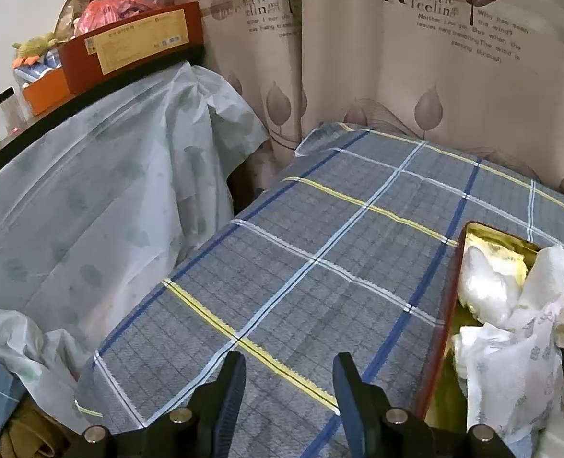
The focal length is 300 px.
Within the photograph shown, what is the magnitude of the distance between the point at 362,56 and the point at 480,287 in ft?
1.449

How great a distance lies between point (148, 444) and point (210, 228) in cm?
77.1

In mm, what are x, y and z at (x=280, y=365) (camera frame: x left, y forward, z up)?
(2, 208, -104)

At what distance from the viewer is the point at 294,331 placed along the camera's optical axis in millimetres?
230

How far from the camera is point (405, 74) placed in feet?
1.437

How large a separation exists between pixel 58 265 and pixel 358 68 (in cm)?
72.5

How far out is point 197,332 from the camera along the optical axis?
238 mm

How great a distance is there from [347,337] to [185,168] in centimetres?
60.7

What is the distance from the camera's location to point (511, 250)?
8.95 inches

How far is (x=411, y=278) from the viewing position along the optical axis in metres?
0.260

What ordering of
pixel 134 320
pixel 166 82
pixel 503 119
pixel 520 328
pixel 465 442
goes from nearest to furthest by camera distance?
pixel 465 442, pixel 520 328, pixel 134 320, pixel 503 119, pixel 166 82

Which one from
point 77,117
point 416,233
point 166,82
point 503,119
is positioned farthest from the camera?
point 166,82

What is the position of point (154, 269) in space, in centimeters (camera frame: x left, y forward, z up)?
(30.5, 65.3, -8.9)

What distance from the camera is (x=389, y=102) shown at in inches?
19.47

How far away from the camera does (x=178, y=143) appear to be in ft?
2.171

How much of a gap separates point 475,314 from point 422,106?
0.402m

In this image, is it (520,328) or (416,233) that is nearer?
(520,328)

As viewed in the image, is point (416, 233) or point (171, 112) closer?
point (416, 233)

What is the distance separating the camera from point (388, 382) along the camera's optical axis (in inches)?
7.34

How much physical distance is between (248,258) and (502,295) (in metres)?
0.238

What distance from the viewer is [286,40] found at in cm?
42.8

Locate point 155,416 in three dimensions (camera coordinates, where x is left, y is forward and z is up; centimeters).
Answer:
(10.1, 17.9, -14.1)

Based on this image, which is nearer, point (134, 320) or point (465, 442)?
point (465, 442)
